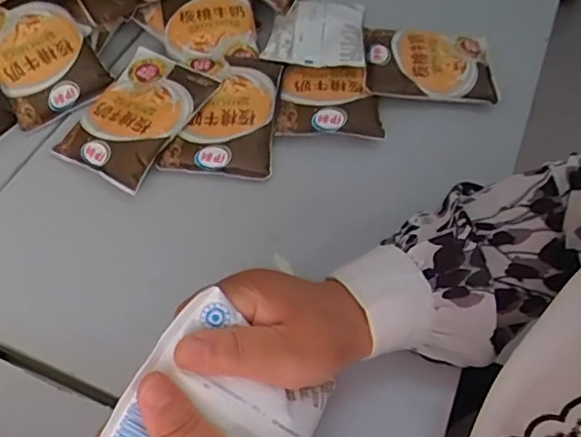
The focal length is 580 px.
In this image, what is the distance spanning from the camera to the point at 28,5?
0.540 meters

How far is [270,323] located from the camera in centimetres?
31.3

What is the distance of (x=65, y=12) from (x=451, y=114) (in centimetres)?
38.1

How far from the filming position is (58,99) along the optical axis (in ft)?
1.767

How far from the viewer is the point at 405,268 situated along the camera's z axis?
1.217ft

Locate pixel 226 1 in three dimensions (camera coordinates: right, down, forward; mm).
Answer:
(-63, -215, 579)

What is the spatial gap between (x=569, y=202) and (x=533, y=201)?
0.88 inches

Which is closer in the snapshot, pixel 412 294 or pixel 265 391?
pixel 265 391

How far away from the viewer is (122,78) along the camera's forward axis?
0.537m

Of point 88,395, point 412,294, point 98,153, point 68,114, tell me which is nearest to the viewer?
point 412,294

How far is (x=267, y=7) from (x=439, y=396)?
40.6 centimetres

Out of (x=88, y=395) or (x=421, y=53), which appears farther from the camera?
(x=421, y=53)

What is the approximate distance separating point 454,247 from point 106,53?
1.418ft

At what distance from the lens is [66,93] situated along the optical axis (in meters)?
0.540

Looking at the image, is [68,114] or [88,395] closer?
[88,395]

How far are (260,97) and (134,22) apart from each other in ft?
0.567

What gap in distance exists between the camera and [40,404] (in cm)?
39.3

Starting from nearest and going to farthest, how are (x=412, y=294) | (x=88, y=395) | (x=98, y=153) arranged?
(x=412, y=294), (x=88, y=395), (x=98, y=153)

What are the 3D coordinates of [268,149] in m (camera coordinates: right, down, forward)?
(-0.019, -0.059, 0.500)

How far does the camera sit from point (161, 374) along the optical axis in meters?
0.291

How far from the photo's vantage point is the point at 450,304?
0.366 m

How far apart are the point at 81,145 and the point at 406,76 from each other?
0.298 metres

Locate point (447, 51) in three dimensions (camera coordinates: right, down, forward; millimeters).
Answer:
(154, -163, 569)
